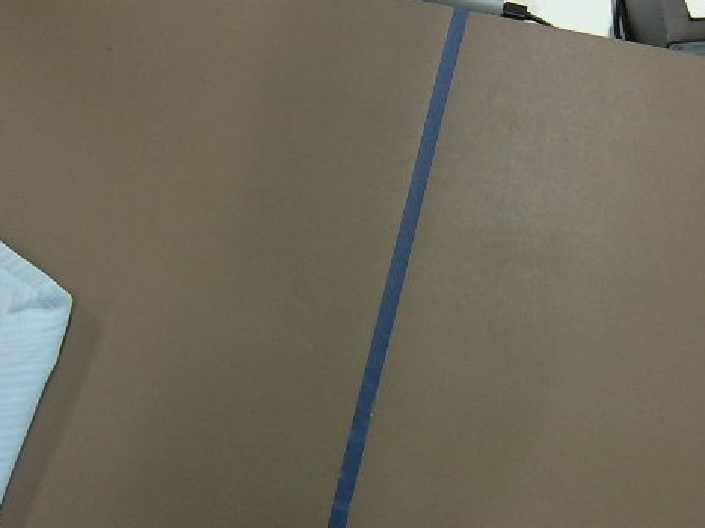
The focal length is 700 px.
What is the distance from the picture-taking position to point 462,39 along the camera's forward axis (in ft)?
1.501

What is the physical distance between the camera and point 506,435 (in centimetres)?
38.7

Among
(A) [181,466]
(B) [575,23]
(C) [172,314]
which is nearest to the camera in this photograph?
(A) [181,466]

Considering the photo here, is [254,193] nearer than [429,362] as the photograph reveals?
No

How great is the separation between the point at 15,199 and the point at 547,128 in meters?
0.331

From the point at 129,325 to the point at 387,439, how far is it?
16.5 centimetres

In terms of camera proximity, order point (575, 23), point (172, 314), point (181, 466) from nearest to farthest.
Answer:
1. point (181, 466)
2. point (172, 314)
3. point (575, 23)

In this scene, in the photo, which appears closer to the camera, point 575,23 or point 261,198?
point 261,198

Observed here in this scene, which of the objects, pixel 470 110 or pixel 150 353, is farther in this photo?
pixel 470 110

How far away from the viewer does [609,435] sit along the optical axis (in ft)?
1.260

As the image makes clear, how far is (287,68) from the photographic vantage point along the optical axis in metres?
0.459

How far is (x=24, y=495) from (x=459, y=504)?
24.1 cm

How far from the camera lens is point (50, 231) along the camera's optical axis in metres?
0.437

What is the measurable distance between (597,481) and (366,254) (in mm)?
187

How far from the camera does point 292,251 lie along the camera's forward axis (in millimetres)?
425

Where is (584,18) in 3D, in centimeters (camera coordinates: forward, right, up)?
(56.7, 19.0, 20.0)

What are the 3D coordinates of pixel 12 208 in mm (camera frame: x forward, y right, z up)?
(443, -206, 33)

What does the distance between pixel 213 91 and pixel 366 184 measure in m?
0.116

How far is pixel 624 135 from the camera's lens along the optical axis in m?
0.434

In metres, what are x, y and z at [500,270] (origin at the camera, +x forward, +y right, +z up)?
(0.414, 0.089, -0.004)

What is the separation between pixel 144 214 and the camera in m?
0.437

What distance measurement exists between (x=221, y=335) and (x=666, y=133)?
0.302m

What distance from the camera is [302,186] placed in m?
0.436
